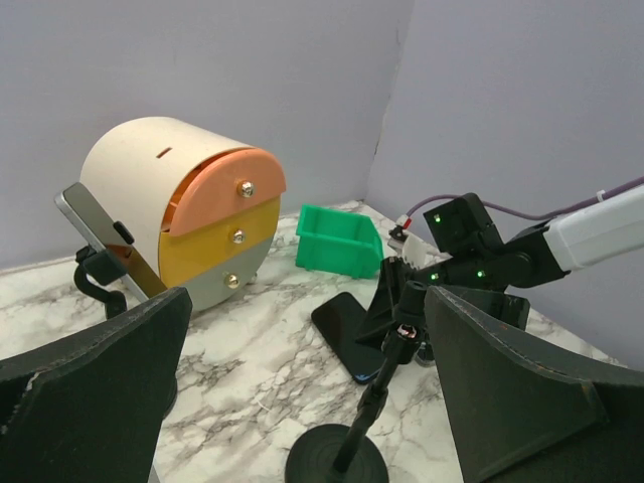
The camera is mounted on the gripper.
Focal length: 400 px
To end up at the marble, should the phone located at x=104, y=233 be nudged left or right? right
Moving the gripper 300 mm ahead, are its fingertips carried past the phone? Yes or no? yes
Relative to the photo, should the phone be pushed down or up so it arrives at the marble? down
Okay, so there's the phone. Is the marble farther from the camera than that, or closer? farther
